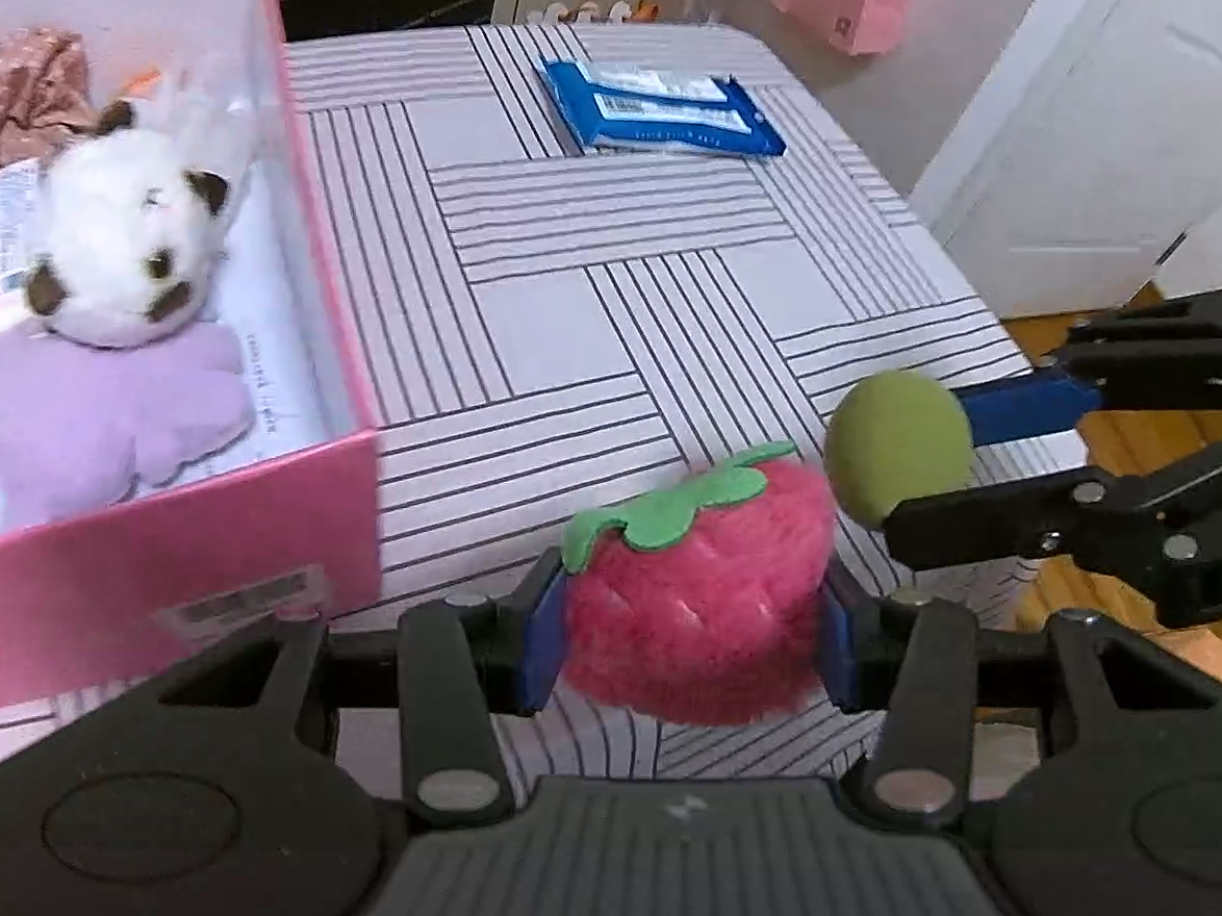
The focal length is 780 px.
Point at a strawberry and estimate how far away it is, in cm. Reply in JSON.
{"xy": [698, 591], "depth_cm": 13.7}
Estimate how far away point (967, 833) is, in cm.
5.4
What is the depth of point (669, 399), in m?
0.323
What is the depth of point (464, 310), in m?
0.316
